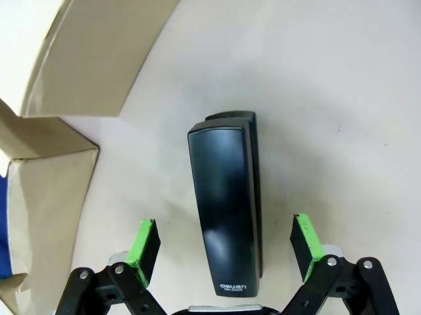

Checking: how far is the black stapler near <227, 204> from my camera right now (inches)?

The range from the camera to the black stapler near <227, 204> is 4.5 inches.

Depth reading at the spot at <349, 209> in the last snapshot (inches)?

The range from the camera to the spot at <349, 209> in the last snapshot is 5.6 inches.

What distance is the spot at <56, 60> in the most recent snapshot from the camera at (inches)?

The photo places the spot at <56, 60> in the most recent snapshot at a depth of 3.7 inches.

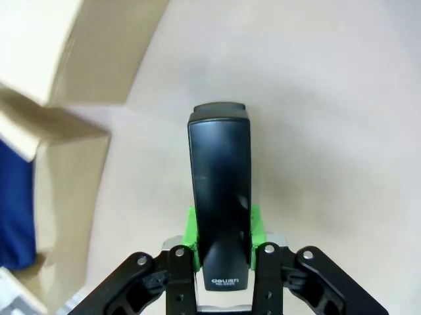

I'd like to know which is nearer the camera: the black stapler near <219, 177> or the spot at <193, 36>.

Of the spot at <193, 36> and the black stapler near <219, 177>, the one nearer the lens is the black stapler near <219, 177>.

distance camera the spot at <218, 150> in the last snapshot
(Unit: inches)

The distance between the camera and the spot at <218, 150> in the last snapshot comes out to 4.2 inches.

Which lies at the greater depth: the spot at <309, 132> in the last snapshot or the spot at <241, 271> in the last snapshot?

Comparing the spot at <309, 132> in the last snapshot with the spot at <241, 271> in the last snapshot, the object at greater depth is the spot at <309, 132> in the last snapshot.

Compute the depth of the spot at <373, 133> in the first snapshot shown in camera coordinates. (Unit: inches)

The spot at <373, 133> in the first snapshot shown sits 5.2 inches from the camera.

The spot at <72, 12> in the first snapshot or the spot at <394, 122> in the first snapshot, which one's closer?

Of the spot at <72, 12> in the first snapshot and the spot at <394, 122> in the first snapshot, the one nearer the lens is the spot at <72, 12> in the first snapshot.

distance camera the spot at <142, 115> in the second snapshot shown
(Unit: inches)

The range from the camera to the spot at <142, 115> in the second snapshot shown is 7.9 inches.

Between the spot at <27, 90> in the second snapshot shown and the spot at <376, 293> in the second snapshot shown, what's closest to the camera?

Comparing the spot at <27, 90> in the second snapshot shown with the spot at <376, 293> in the second snapshot shown, the nearer to the camera is the spot at <27, 90> in the second snapshot shown.

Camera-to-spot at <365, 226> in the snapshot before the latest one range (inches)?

The camera is separated from the spot at <365, 226> in the snapshot before the latest one by 5.6 inches.

